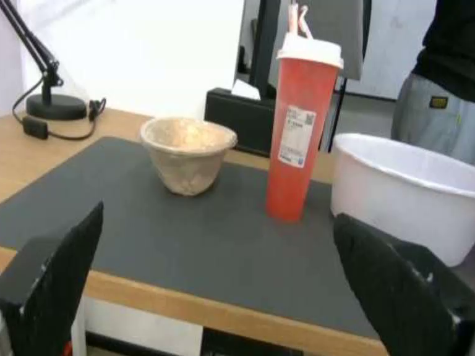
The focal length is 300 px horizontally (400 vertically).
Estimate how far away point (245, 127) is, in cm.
72.7
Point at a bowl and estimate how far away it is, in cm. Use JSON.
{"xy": [185, 156], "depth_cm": 40.7}
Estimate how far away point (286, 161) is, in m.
0.42
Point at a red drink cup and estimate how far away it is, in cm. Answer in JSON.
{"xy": [310, 62], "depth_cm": 37.4}
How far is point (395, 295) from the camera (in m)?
0.09
